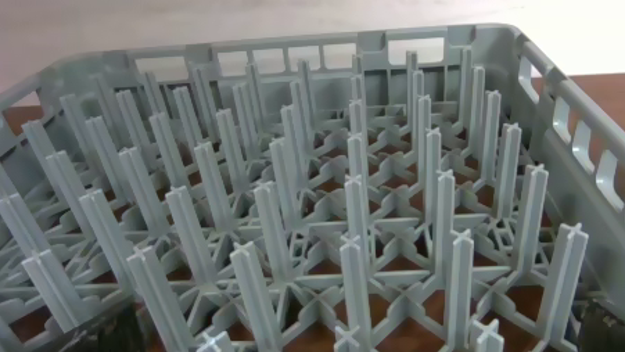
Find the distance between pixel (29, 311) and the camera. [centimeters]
~31.7 centimeters
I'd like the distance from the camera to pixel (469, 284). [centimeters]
~22.8 centimeters
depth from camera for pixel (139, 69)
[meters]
~0.531 meters
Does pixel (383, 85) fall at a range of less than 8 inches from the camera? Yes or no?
No
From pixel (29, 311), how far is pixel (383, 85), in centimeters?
~37.8 centimeters
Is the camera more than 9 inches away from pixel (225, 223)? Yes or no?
Yes
